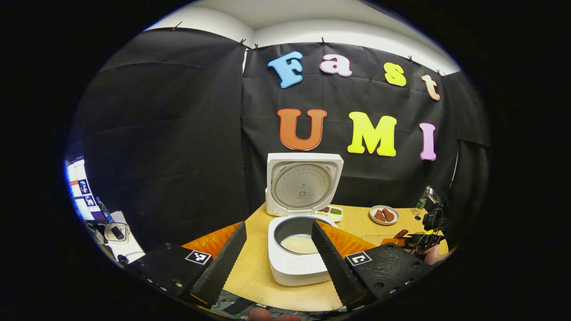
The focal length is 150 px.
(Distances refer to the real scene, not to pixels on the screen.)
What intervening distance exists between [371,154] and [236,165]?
0.88 metres

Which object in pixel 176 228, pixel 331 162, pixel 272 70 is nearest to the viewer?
pixel 331 162

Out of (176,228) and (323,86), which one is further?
(323,86)

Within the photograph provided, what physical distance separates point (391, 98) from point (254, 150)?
100.8 centimetres

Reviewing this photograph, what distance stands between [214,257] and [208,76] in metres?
0.94

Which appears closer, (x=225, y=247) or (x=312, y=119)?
(x=225, y=247)

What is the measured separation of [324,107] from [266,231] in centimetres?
82.2

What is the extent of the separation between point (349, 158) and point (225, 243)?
850 millimetres

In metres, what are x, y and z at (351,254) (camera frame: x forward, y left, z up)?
(0.067, -0.043, -0.068)

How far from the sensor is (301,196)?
1.471 feet

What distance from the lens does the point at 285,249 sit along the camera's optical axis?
0.951ft

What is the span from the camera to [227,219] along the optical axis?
891 mm

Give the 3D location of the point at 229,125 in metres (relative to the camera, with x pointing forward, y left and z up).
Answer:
(0.825, 0.353, 0.266)

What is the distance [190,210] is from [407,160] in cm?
141.3

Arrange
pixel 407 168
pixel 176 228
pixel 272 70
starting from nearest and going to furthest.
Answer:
pixel 176 228
pixel 407 168
pixel 272 70

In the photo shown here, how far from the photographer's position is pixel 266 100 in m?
0.86

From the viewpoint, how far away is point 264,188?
986 mm

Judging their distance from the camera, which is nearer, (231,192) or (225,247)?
(225,247)

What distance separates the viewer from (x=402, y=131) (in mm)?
666

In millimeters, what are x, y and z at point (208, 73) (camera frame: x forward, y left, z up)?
(589, 457, 599)

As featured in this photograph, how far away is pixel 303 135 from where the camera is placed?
2.824ft

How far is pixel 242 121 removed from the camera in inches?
35.62

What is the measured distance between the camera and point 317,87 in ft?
2.54
